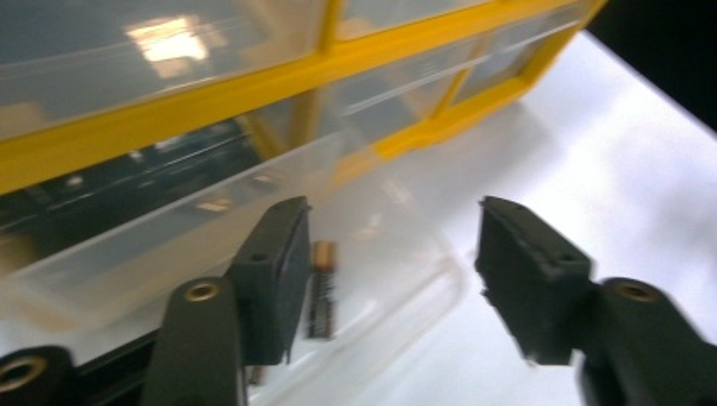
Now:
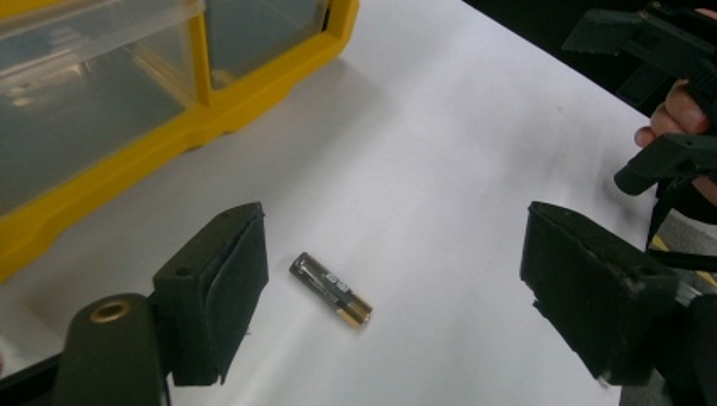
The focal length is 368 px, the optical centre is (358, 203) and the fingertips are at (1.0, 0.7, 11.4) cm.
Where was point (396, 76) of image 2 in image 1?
[564, 124]
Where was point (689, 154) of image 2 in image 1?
out of view
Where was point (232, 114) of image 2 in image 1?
[449, 130]
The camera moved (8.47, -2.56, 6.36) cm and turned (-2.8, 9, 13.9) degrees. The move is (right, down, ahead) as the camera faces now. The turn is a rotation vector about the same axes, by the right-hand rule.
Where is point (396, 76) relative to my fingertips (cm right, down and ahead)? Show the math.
Match in image 1: (564, 124)
Lens distortion: small
Without the rotation = (564, 124) rotated by (2.8, -9, -13.9) degrees = (471, 73)
Parallax in x = 471 - 396 = 75 px
Pixels from centre = 471 - 358 = 113 px
Depth = (focal length * move right - pixels from centre * move ahead) / parallax = (368 * 8.47 - 113 * 6.36) / 75 = (3116.96 - 718.68) / 75 = 2398.28 / 75 = 32.0 cm
Right of the camera = (x - centre x) * depth / focal length = (396 - 358) * 32.0 / 368 = 3.3 cm
Down from the camera = (y - centre y) * depth / focal length = (76 - 203) * 32.0 / 368 = -11.0 cm
Offset = (right, down, depth) - fingertips = (3.3, -11.0, 32.0) - (1.0, 0.7, 11.4) = (2.3, -11.7, 20.6) cm
Would closing now pinch that exact spot? no
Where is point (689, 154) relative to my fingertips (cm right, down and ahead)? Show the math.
Match in image 1: out of view, so can't triangulate
Depth ≈ 16.9 cm
Right of the camera = (x - centre x) * depth / focal length = (689 - 358) * 16.9 / 368 = 15.2 cm
Down from the camera = (y - centre y) * depth / focal length = (154 - 203) * 16.9 / 368 = -2.3 cm
Offset = (right, down, depth) - fingertips = (15.2, -2.3, 16.9) - (1.0, 0.7, 11.4) = (14.2, -3.0, 5.5) cm
Would closing now pinch that exact spot? no
